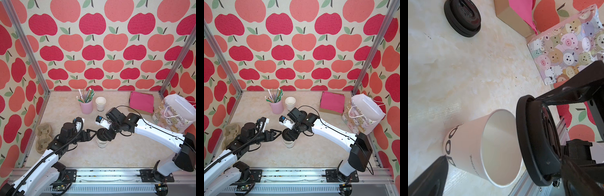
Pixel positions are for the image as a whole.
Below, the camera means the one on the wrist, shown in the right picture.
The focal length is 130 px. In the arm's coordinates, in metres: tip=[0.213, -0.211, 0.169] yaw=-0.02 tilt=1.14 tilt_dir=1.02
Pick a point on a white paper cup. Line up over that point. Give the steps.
White paper cup: at (473, 146)
Going straight down, the gripper lands at: (419, 158)
Error right in the picture ≈ 0.019 m
Error up in the picture ≈ 0.012 m
Picture right, in the arm's axes = (cos(yaw), sin(yaw)) = (cos(-0.02), sin(-0.02)) = (1.000, -0.020)
Picture up, in the arm's axes = (-sin(yaw), cos(yaw)) = (0.020, 1.000)
Move = error right × picture right + error up × picture up = 0.019 × (1.000, -0.020) + 0.012 × (0.020, 1.000) = (0.019, 0.012) m
New position = tip + move = (0.213, -0.211) + (0.019, 0.012) = (0.232, -0.199) m
Length of the move = √(0.019² + 0.012²) = 0.022 m
Already lined up (within 0.02 m)? 0.022 ≥ 0.02, so no
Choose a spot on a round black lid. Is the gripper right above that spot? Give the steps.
Round black lid: at (536, 144)
Going straight down, the gripper lands at: (419, 158)
Error right in the picture ≈ 0.033 m
Error up in the picture ≈ 0.012 m
Picture right, in the arm's axes = (cos(yaw), sin(yaw)) = (cos(-0.02), sin(-0.02)) = (1.000, -0.020)
Picture up, in the arm's axes = (-sin(yaw), cos(yaw)) = (0.020, 1.000)
Move = error right × picture right + error up × picture up = 0.033 × (1.000, -0.020) + 0.012 × (0.020, 1.000) = (0.033, 0.011) m
New position = tip + move = (0.213, -0.211) + (0.033, 0.011) = (0.246, -0.200) m
Length of the move = √(0.033² + 0.011²) = 0.035 m
Lined up (within 0.02 m)? 0.035 ≥ 0.02, so no
